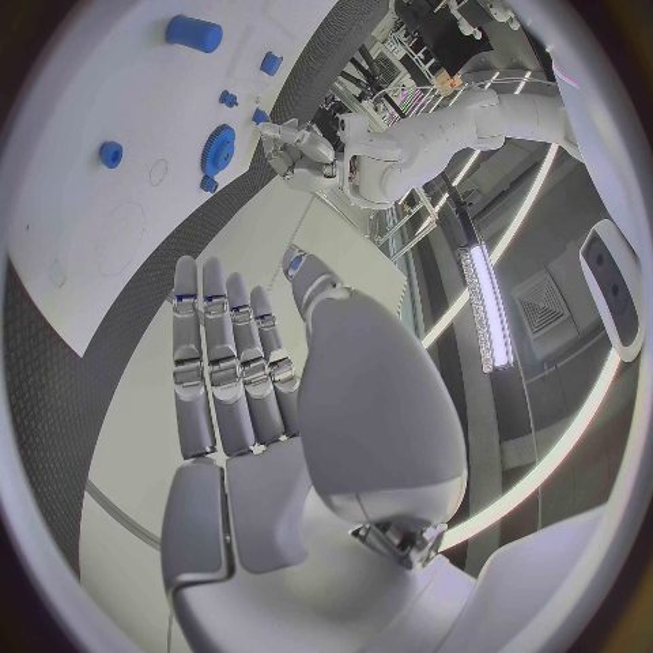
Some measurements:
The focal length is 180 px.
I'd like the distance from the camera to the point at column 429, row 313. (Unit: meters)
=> Roughly 2.524 m
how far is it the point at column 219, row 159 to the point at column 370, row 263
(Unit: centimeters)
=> Roughly 125.8 cm
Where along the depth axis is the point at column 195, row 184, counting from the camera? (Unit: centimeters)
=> Roughly 18.9 cm
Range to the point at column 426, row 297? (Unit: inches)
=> Roughly 104.7 in
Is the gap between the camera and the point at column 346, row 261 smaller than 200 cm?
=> Yes
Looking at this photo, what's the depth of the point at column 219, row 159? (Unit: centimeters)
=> Roughly 18.3 cm
